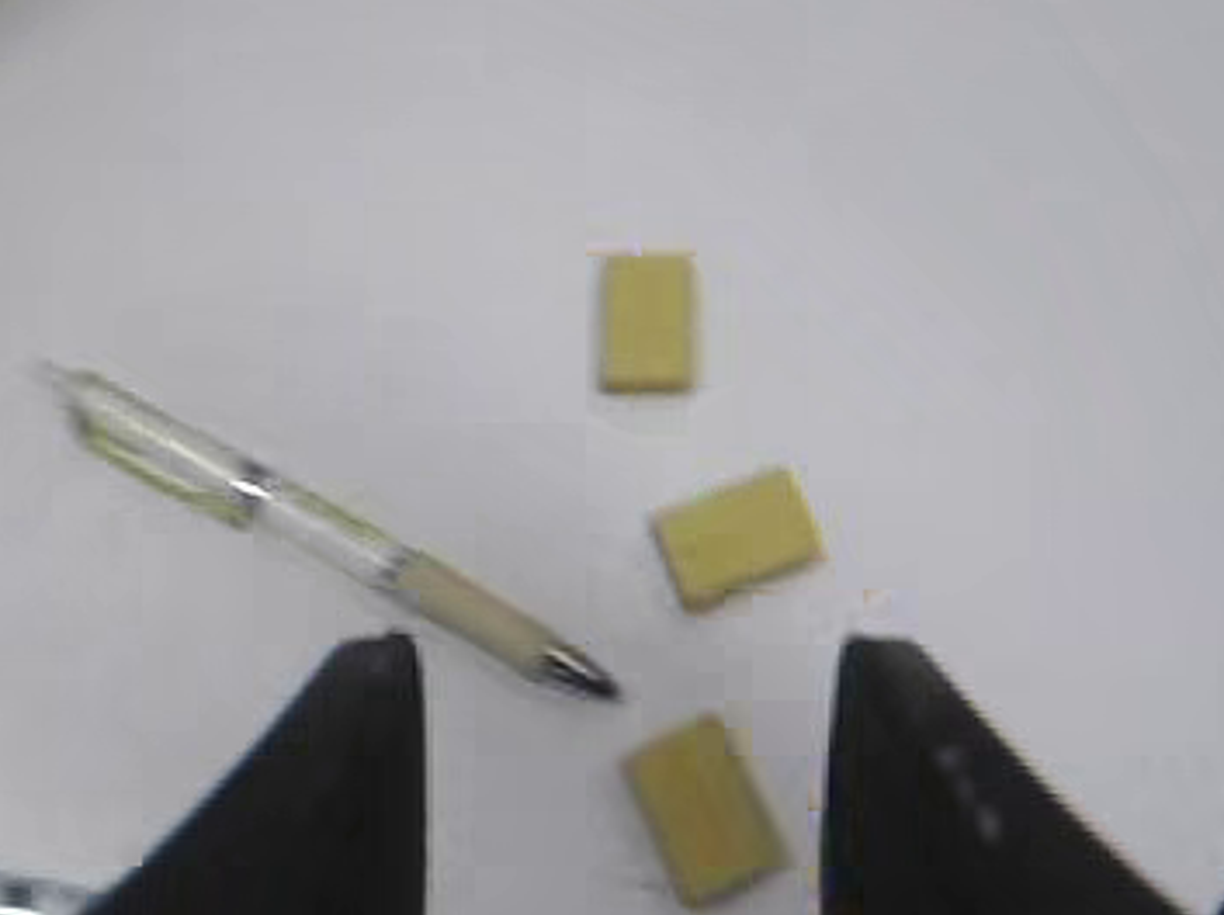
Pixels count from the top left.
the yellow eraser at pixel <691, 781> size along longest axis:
3cm
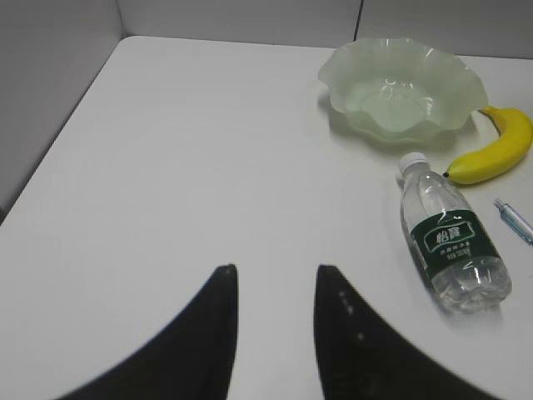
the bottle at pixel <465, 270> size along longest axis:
19cm
